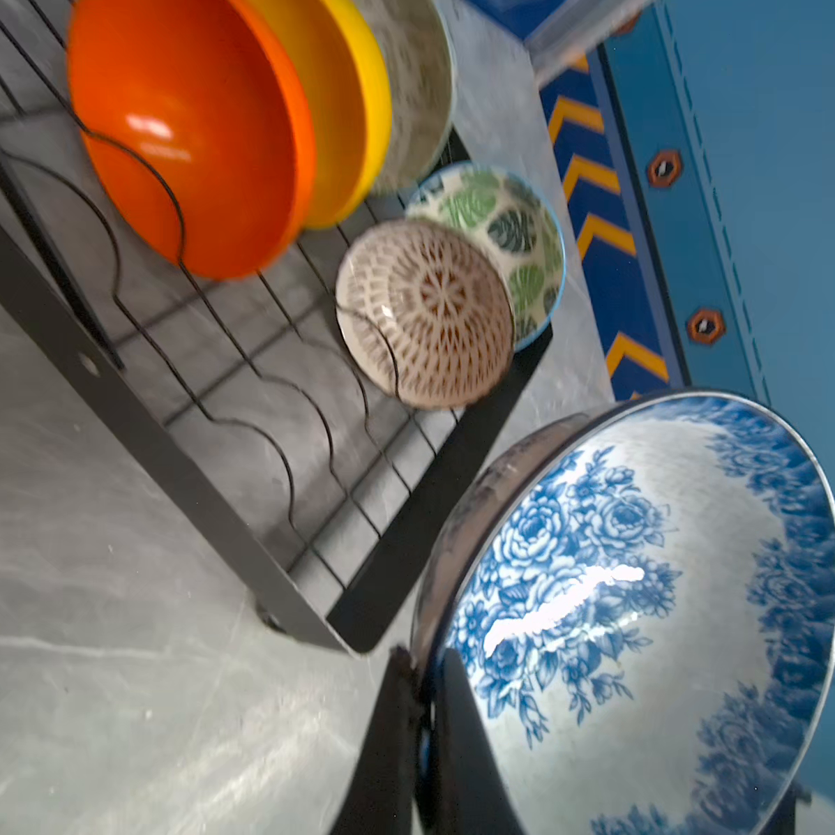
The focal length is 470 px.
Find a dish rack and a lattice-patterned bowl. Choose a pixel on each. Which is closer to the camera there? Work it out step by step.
Dish rack: pixel (319, 478), depth ≈ 28.6 cm
Lattice-patterned bowl: pixel (421, 298), depth ≈ 31.6 cm
Depths: 28.6 < 31.6
Closer to the camera: dish rack
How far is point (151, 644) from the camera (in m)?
0.211
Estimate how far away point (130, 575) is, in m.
0.211
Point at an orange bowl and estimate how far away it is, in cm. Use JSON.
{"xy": [184, 80], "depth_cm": 20.5}
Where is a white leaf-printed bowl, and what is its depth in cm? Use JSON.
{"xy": [640, 621], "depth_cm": 14.9}
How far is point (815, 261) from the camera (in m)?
0.518
